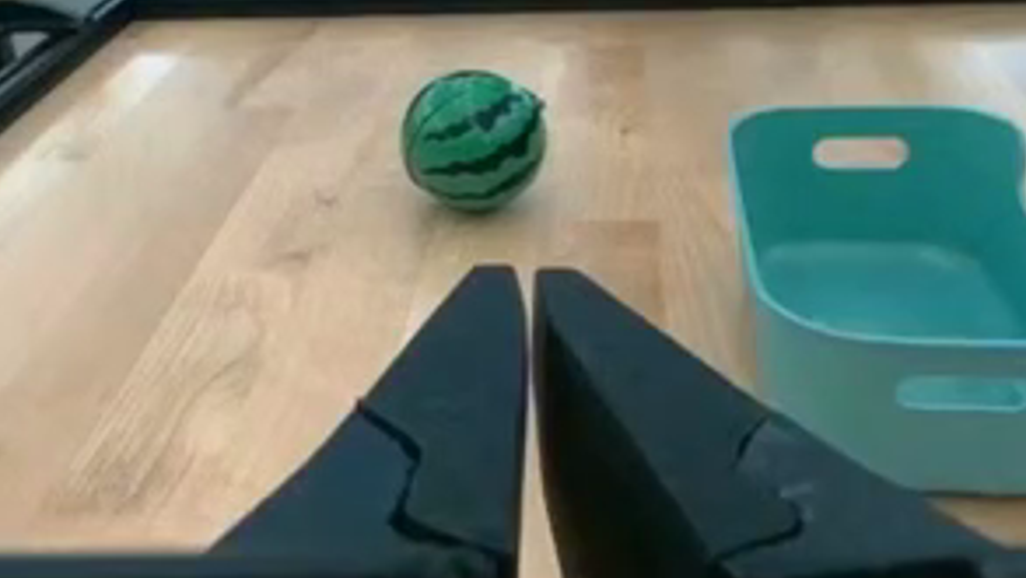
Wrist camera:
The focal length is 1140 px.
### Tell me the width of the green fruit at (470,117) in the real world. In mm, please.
58 mm.

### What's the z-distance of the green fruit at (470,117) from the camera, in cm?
46.4 cm.

